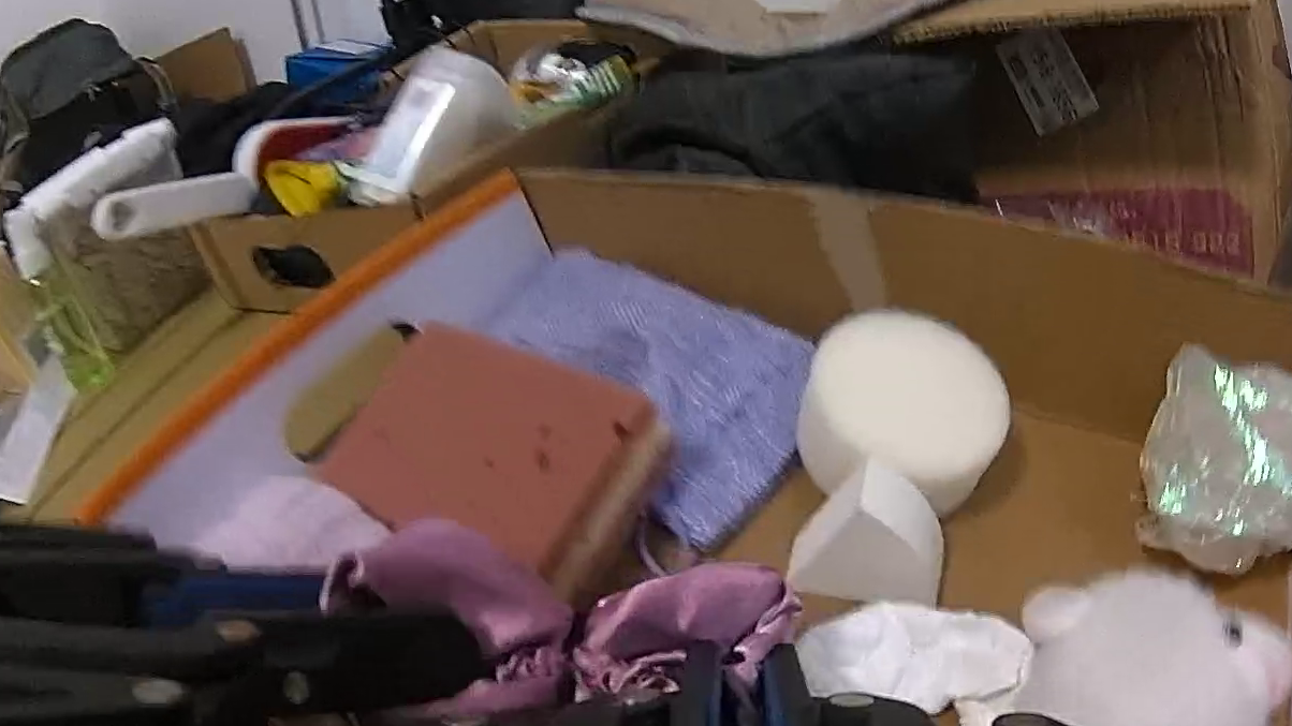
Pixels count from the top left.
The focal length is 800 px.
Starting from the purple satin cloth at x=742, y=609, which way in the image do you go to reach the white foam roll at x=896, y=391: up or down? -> up
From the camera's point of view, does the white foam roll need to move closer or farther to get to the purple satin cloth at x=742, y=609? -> closer
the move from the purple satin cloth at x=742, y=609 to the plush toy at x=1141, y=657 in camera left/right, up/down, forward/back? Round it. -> 8 centimetres to the right, 1 centimetre down and 1 centimetre back
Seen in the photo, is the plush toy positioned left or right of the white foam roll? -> right
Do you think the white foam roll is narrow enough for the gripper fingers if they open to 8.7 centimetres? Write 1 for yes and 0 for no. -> 1
